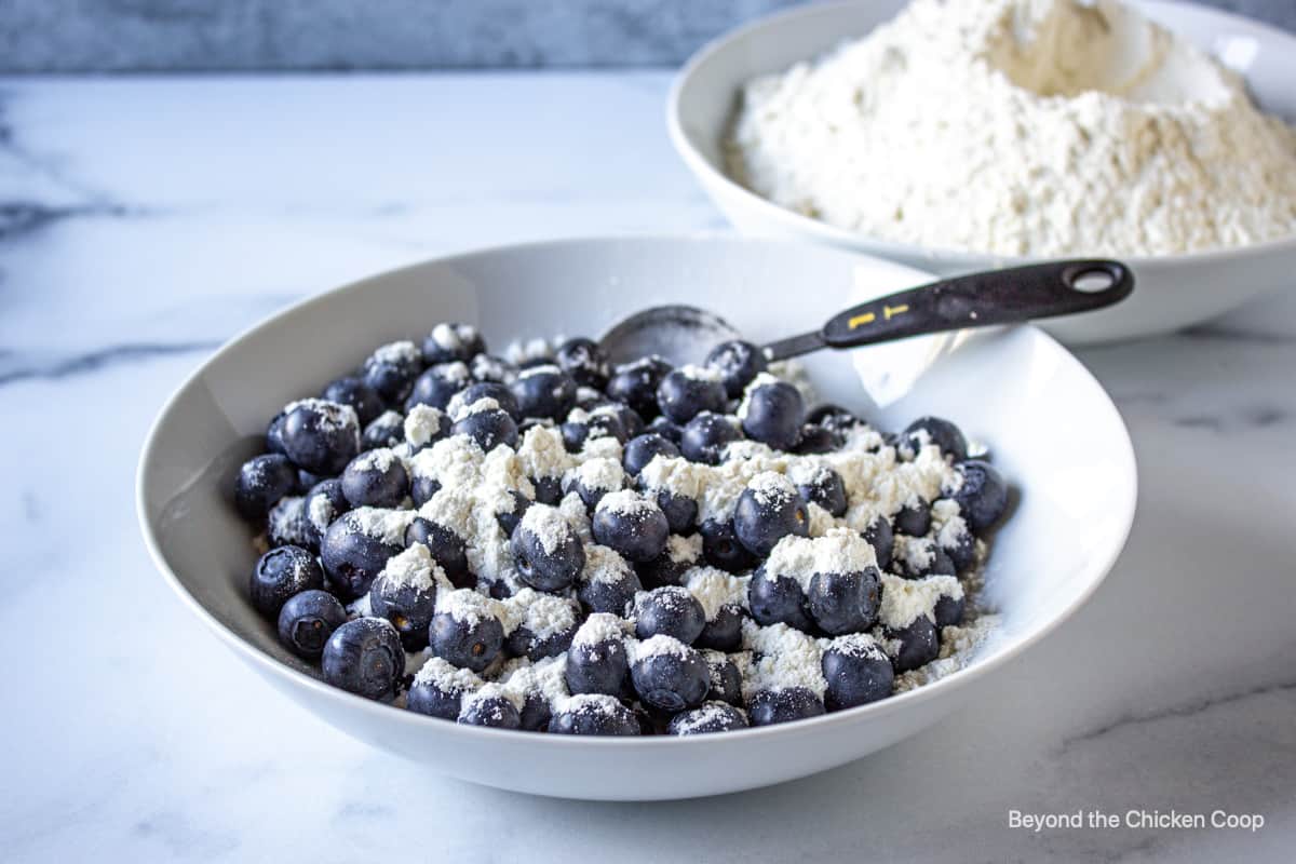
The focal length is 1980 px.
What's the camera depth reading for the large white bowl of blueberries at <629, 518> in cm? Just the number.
39
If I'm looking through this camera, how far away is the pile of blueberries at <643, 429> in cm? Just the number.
44
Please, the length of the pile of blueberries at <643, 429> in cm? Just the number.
16
